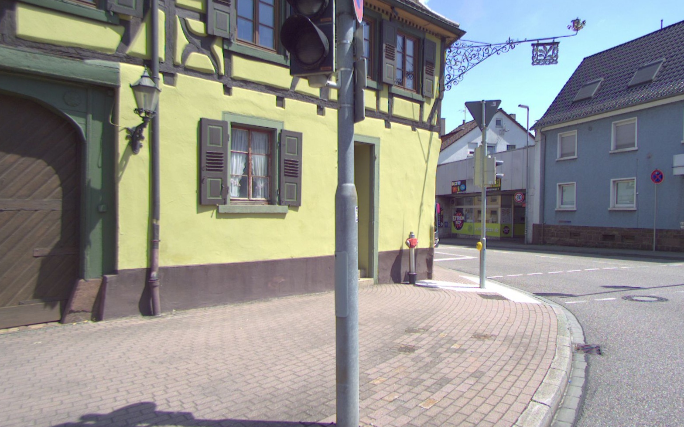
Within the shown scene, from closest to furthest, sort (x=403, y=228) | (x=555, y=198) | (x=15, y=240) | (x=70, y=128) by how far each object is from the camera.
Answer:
(x=15, y=240) < (x=70, y=128) < (x=403, y=228) < (x=555, y=198)

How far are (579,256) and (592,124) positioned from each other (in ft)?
27.8

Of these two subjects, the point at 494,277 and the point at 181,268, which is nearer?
the point at 181,268

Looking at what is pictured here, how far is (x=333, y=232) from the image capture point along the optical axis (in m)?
9.06

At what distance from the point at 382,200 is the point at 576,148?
1769 cm

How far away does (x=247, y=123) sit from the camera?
7.79 m

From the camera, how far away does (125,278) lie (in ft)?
21.1

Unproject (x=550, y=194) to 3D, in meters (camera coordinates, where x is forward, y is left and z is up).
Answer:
(24.60, -11.97, 1.06)

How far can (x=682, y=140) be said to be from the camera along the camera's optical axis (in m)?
17.9

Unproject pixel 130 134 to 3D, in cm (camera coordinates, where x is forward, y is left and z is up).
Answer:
(650, 313, 112)

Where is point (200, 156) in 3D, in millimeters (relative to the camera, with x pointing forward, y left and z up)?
(7155, 2316, 898)

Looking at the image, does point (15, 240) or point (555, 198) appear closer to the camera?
point (15, 240)

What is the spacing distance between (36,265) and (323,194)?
16.0ft

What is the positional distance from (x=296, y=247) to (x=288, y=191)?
1081 mm

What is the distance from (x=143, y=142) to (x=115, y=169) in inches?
21.9

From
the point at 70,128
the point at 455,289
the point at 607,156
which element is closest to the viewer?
the point at 70,128

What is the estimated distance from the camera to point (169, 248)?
6.92 meters

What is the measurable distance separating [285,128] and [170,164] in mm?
2303

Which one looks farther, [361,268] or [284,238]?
[361,268]

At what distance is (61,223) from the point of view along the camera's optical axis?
6306mm

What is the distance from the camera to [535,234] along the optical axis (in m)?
25.6

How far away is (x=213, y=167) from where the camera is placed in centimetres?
728

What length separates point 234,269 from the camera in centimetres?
755
